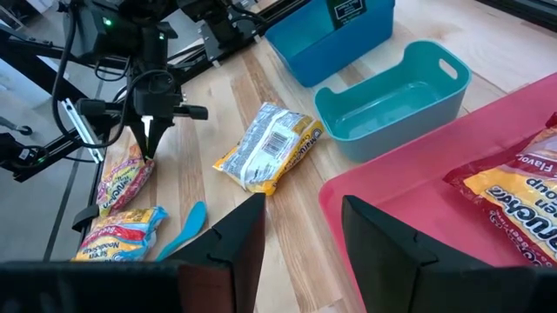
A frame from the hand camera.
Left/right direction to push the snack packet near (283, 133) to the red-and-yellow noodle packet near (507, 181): right.
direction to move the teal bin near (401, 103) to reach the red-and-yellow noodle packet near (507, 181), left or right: right
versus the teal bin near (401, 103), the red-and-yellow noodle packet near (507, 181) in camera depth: closer
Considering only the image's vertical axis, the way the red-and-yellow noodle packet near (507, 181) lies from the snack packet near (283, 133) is down.
